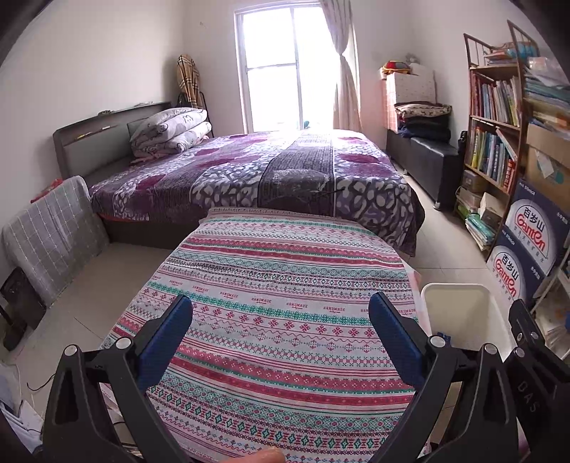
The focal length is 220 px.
Q1. Which of the patterned cloth at pixel (278, 285) and the purple bed at pixel (267, 175) is at the greater distance from the camera?
A1. Seen from the camera, of the patterned cloth at pixel (278, 285) and the purple bed at pixel (267, 175) the further one is the purple bed.

Q2. How far from the purple bed at pixel (267, 175) is the patterned cloth at pixel (278, 285)? Measure in m. No need to be exact.
A2. Straight-line distance, the patterned cloth at pixel (278, 285) to the purple bed at pixel (267, 175): 0.45 m.

Q3. From the camera, how far is the point at (443, 200)? Measure in m. No need to be exact.
A3. The point at (443, 200) sits 1.11 m from the camera.

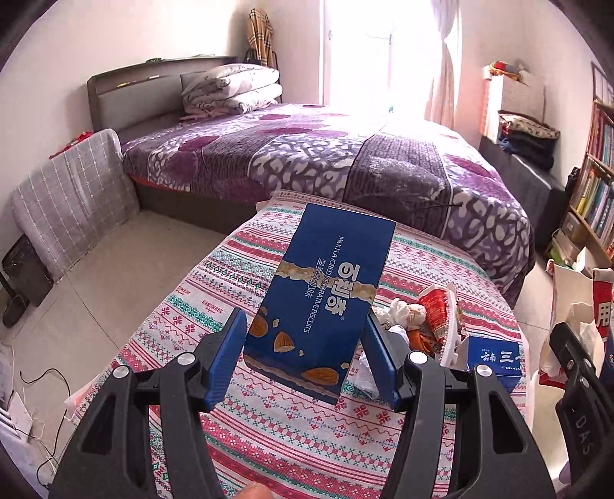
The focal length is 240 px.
Q4. Which of the blue biscuit box at pixel (326, 292) and the crumpled tissue at pixel (399, 311) is at the greater distance from the camera?
A4. Seen from the camera, of the blue biscuit box at pixel (326, 292) and the crumpled tissue at pixel (399, 311) the further one is the crumpled tissue.

Q5. How far from the blue biscuit box at pixel (326, 292) is the point at (234, 446)? Measure in m. No need to be exact.
A5. Straight-line distance, the point at (234, 446) to the blue biscuit box at pixel (326, 292): 0.22 m.

Q6. From the camera, how far is the point at (142, 197)? Measure in m. No need to be exact.
A6. The point at (142, 197) sits 1.00 m from the camera.

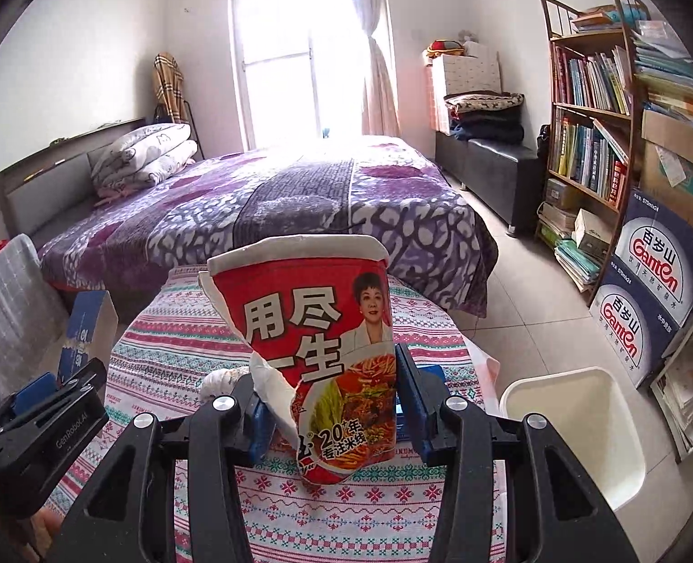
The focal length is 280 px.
Q7. Which of the torn red instant-noodle cup at pixel (324, 349) and the purple-covered bed at pixel (261, 204) is at the greater distance from the camera?
A7. Seen from the camera, of the torn red instant-noodle cup at pixel (324, 349) and the purple-covered bed at pixel (261, 204) the further one is the purple-covered bed.

Q8. How far from the point at (443, 114) is the purple-covered bed at pixel (261, 204)? Measure in m. No need to be exact.
A8. Straight-line distance, the purple-covered bed at pixel (261, 204) to the point at (443, 114): 1.73 m.

Q9. From the camera, how far is the point at (412, 408)? Measure in m. No need to be exact.
A9. The point at (412, 408) sits 0.08 m from the camera.

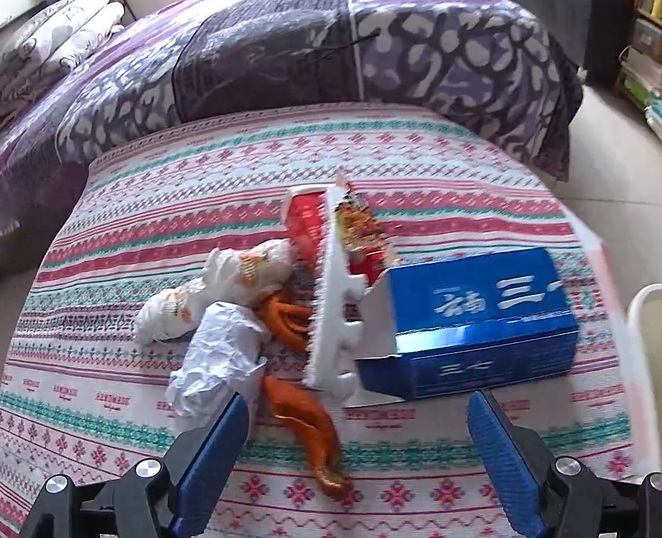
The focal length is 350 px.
Q10. Which of the glossy blue cardboard box at pixel (474, 323) and the point at (610, 108) is at the greater distance from the camera?
A10. Seen from the camera, of the glossy blue cardboard box at pixel (474, 323) and the point at (610, 108) the further one is the point at (610, 108).

Q11. How far from the point at (447, 509) is the shiny orange foil wrapper at pixel (317, 434)? Measure in m. No need to be exact.
A11. Straight-line distance, the shiny orange foil wrapper at pixel (317, 434) to the point at (447, 509): 0.08 m.

Q12. From the camera, how far is the point at (479, 326)? Measure in m. No need to be exact.
A12. The point at (479, 326) sits 0.17 m from the camera.

